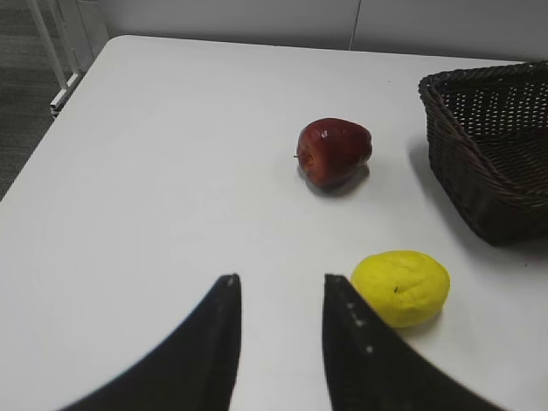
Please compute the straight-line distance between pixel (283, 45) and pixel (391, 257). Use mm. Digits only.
452
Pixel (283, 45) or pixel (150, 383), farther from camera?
pixel (283, 45)
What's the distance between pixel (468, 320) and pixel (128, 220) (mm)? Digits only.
330
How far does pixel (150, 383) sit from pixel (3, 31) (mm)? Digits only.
2512
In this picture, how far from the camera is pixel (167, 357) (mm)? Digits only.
78
